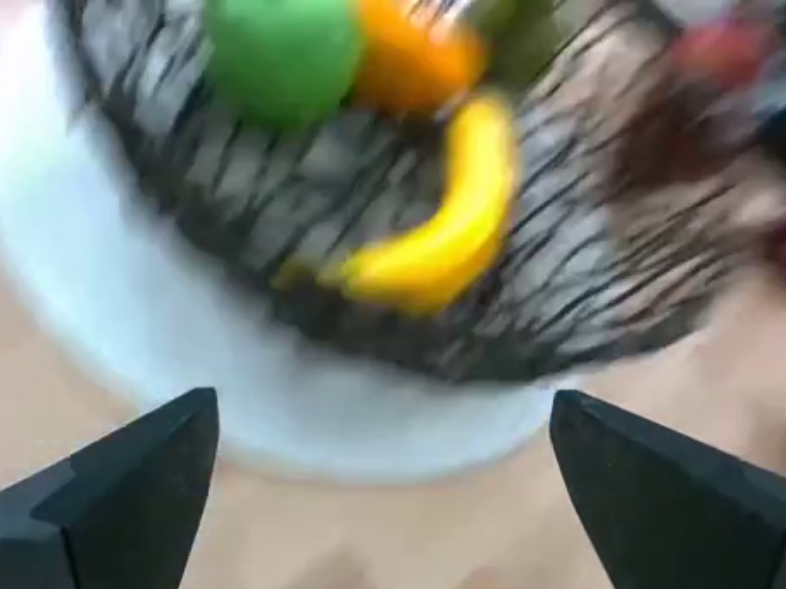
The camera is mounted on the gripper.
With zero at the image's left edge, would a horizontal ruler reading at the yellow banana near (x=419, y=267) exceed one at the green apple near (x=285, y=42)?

yes

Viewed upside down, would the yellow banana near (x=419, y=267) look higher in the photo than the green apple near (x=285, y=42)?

yes

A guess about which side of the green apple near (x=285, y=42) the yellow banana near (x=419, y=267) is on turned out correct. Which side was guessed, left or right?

right

